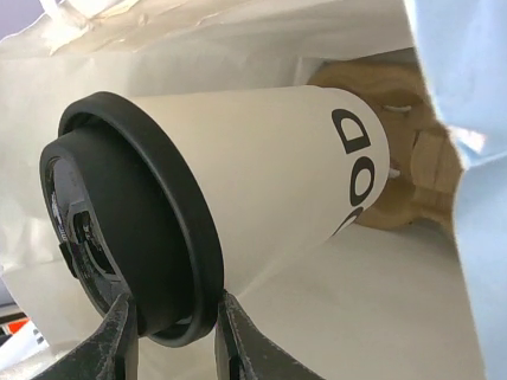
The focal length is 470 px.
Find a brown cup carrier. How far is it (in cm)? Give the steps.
Pixel: (419, 192)
Edge pixels: (364, 62), (417, 218)
Size in the image = sqrt((417 - 364)^2 + (218 - 62)^2) = 165 px
Actual size ≈ 10.0 cm
Distance from the camera = focal length * actual size / size in the image = 470 * 10.0 / 165 = 28.5 cm
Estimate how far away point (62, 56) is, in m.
0.201
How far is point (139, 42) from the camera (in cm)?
20.2
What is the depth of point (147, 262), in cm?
13.0
